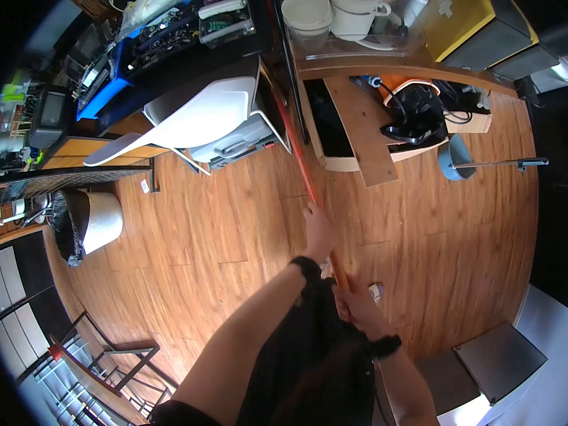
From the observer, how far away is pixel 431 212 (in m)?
1.000

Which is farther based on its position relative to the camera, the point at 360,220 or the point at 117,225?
the point at 117,225

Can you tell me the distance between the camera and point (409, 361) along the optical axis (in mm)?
262

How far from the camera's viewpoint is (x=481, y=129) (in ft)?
2.253

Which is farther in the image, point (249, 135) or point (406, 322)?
point (406, 322)

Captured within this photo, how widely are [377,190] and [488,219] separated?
853mm

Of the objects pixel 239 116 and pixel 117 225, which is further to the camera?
pixel 117 225

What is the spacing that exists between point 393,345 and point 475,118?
3.410 feet

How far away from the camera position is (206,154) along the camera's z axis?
0.887 m

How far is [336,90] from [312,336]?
711 mm

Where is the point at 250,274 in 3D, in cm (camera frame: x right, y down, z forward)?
(-19.4, 34.4, 119.3)

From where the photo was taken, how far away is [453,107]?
676 millimetres

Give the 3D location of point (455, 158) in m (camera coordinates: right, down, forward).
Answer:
(0.931, -0.318, 0.898)

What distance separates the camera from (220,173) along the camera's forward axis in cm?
113.4

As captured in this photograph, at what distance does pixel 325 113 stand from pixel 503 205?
1328 mm

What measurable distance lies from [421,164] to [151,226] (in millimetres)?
1643

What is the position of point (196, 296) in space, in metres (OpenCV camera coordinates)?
(-0.584, 0.537, 1.275)

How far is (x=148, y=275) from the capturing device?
130.6 centimetres

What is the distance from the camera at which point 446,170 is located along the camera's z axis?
932 millimetres

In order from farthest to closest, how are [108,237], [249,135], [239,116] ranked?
[108,237] > [249,135] > [239,116]

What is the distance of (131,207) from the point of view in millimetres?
1247

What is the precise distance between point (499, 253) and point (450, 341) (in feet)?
2.401

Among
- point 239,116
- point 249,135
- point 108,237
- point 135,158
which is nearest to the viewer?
point 239,116
